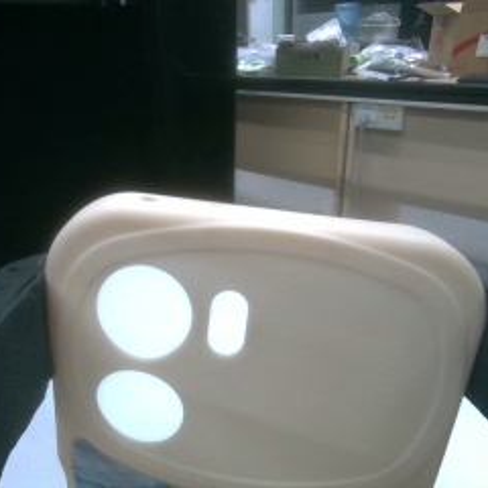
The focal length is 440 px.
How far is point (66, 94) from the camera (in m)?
1.25
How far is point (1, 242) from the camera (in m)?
1.10
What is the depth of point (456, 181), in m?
1.48
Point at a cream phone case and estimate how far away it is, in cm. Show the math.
Location: (265, 330)
Edge pixels: (52, 338), (477, 345)
Size in pixels = √((477 - 52)² + (345 - 338)²) = 425 px
Actual size ≈ 8.0 cm
Depth = focal length × actual size / size in pixels = 440 × 8.0 / 425 = 8.3 cm
